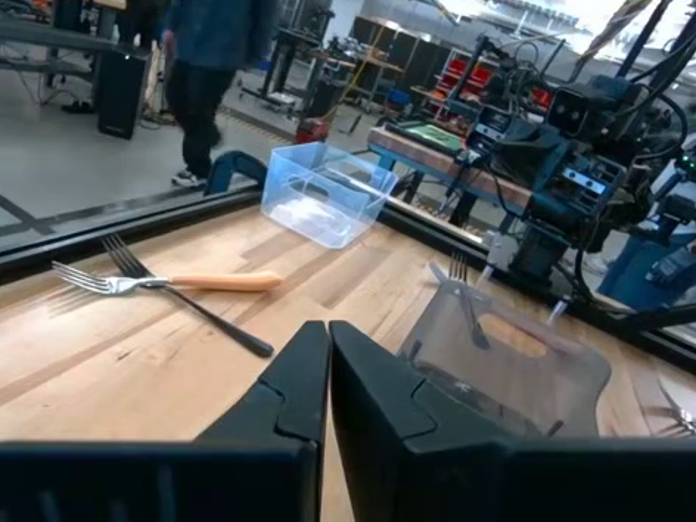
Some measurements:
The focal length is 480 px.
With respect to the fingers, the dark-handled fork at (127, 263) is located on the left.
In the gripper's forward direction, the gap from the tips to the dark-handled fork at (127, 263) measures 29.2 cm.
